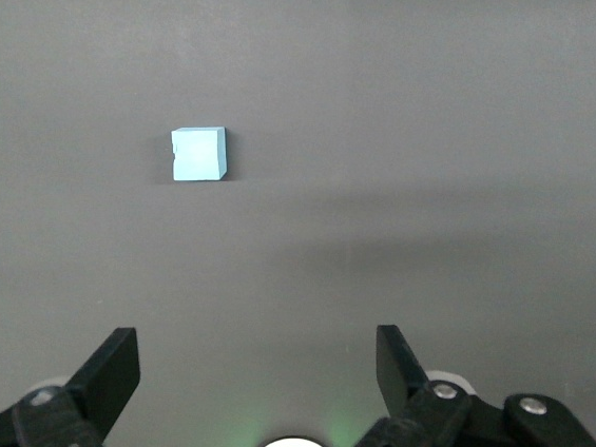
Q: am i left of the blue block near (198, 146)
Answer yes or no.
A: no
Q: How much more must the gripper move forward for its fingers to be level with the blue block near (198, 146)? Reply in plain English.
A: The axial distance from the jaws to the blue block near (198, 146) is 13.6 inches.
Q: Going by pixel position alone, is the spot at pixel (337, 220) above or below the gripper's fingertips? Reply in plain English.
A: In the image, the spot at pixel (337, 220) is above the gripper's fingertips.
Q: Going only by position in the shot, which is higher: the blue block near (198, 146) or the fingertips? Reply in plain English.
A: In the shot, the blue block near (198, 146) appears higher than the fingertips.
